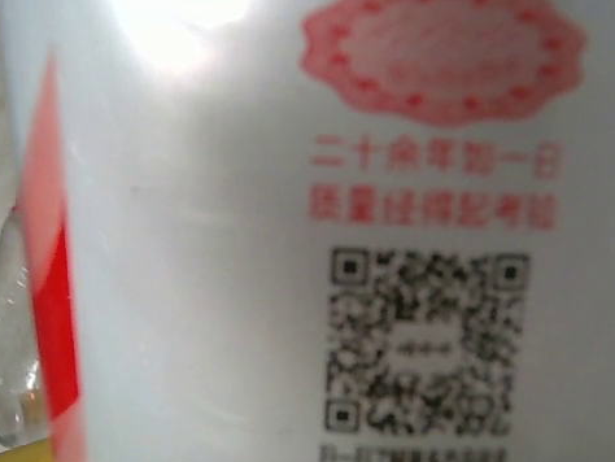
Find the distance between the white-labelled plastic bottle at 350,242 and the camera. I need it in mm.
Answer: 47 millimeters.
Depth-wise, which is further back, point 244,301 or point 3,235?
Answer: Point 3,235.
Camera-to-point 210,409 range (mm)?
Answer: 51 millimeters.
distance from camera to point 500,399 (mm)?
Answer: 49 millimeters.
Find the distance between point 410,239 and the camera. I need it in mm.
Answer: 47 millimeters.
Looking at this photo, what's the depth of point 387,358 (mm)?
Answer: 49 millimeters.
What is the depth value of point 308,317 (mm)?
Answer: 48 millimeters.
